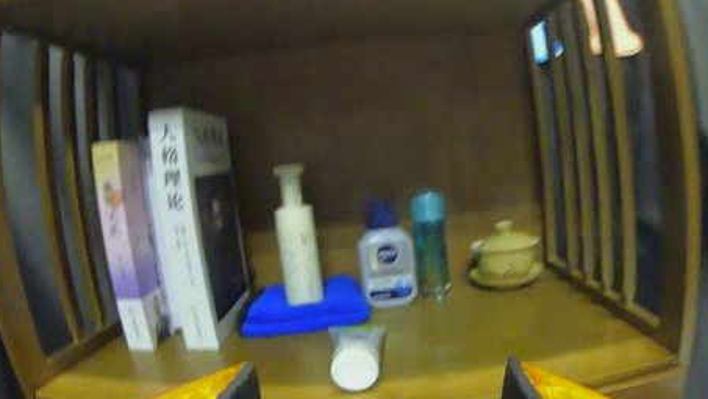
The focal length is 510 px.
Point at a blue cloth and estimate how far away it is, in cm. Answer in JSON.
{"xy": [277, 318], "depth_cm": 50.4}
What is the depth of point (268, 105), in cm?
67.4
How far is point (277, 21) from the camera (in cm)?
52.7
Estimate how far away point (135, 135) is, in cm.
62.8
